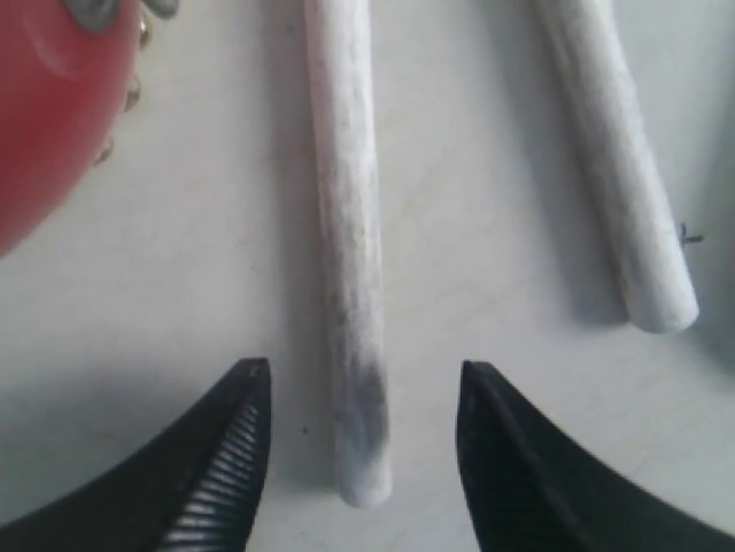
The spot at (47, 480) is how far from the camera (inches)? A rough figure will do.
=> 6
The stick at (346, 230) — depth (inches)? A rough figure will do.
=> 5
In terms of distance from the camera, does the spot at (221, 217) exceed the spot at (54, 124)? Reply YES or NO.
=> YES
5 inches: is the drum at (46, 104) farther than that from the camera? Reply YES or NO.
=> NO
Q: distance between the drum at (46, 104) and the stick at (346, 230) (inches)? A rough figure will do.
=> 3
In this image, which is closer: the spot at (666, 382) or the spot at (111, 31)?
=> spot at (111, 31)
